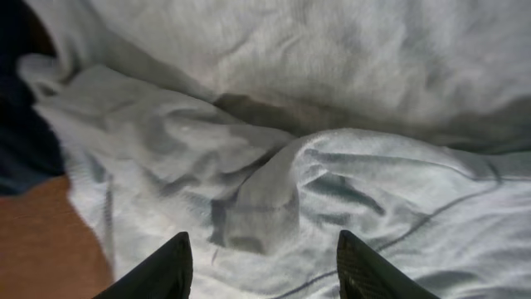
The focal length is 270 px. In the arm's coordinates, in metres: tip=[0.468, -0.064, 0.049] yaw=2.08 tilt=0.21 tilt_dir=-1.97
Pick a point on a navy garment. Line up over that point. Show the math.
Navy garment: pixel (30, 154)
Where the gripper would land: (271, 210)
Offset right in the picture ≈ -0.120 m
Offset up in the picture ≈ 0.018 m
Picture right, in the arm's axes = (cos(yaw), sin(yaw)) = (cos(2.08), sin(2.08)) = (-0.487, 0.873)
Picture up, in the arm's axes = (-sin(yaw), cos(yaw)) = (-0.873, -0.487)
Move = offset right × picture right + offset up × picture up = -0.120 × (-0.487, 0.873) + 0.018 × (-0.873, -0.487) = (0.043, -0.114) m
Target = tip + move = (0.468, -0.064) + (0.043, -0.114) = (0.511, -0.178) m
Length of the move = √(0.043² + (-0.114)²) = 0.122 m
Lined up already (within 0.02 m)? 0.122 ≥ 0.02, so no
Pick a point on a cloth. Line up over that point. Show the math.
Cloth: pixel (188, 86)
Where the gripper would land: (271, 210)
Offset right in the picture ≈ -0.045 m
Offset up in the picture ≈ 0.050 m
Picture right, in the arm's axes = (cos(yaw), sin(yaw)) = (cos(2.08), sin(2.08)) = (-0.487, 0.873)
Picture up, in the arm's axes = (-sin(yaw), cos(yaw)) = (-0.873, -0.487)
Move = offset right × picture right + offset up × picture up = -0.045 × (-0.487, 0.873) + 0.050 × (-0.873, -0.487) = (-0.022, -0.064) m
Target = tip + move = (0.468, -0.064) + (-0.022, -0.064) = (0.446, -0.128) m
Length of the move = √((-0.022)² + (-0.064)²) = 0.068 m
Lined up already (within 0.02 m)? 0.068 ≥ 0.02, so no
